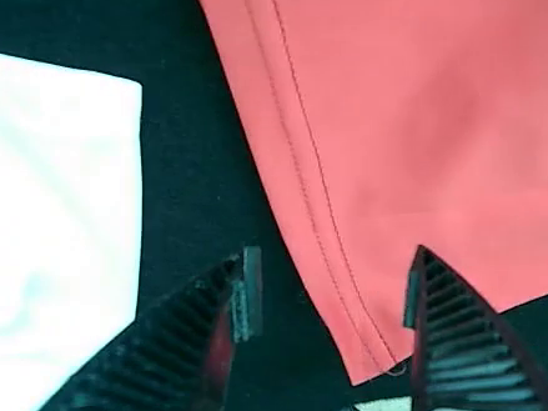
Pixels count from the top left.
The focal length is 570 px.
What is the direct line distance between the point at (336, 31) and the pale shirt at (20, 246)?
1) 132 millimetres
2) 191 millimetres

1)

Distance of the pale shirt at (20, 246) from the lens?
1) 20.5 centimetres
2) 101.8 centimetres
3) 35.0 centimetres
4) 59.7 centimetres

1)

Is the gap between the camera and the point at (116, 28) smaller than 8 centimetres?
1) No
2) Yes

1)

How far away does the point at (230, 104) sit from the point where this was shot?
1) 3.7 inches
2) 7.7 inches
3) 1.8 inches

2)

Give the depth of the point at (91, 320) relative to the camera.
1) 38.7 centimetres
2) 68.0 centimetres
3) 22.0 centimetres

3)

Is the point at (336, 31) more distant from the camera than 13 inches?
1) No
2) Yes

1)

